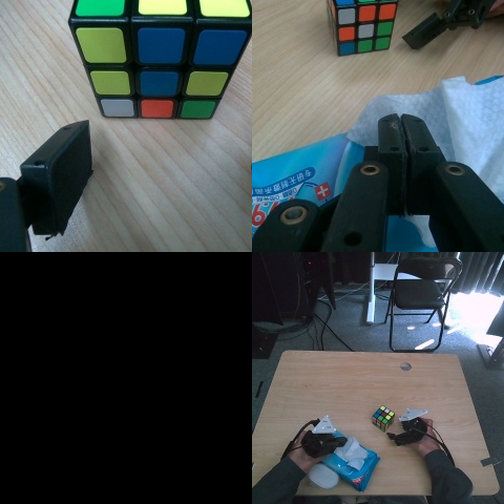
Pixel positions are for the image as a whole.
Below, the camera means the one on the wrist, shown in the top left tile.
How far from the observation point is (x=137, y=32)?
0.223 feet

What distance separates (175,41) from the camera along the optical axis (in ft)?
0.228

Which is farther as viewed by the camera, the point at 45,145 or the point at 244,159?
the point at 244,159

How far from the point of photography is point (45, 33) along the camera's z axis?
0.150 m

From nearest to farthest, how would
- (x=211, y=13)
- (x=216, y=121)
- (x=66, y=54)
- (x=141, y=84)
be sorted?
(x=211, y=13) < (x=141, y=84) < (x=216, y=121) < (x=66, y=54)

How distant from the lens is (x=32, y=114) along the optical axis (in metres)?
0.121

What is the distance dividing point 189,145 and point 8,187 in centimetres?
7.6

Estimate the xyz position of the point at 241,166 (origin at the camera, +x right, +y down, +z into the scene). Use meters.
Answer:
(0.052, 0.018, 0.098)

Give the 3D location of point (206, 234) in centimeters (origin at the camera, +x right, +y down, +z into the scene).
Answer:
(3.2, 4.3, 8.7)

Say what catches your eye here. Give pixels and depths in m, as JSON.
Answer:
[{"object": "cube", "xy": [162, 58], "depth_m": 0.076}]

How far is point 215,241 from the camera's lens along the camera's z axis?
8.5cm

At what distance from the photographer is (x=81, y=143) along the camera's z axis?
0.077m

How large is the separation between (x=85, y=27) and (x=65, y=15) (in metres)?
0.105

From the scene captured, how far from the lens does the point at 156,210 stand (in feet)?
0.305

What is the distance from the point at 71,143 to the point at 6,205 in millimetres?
25

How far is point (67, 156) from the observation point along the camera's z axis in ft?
0.219

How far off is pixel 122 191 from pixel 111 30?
6.4cm
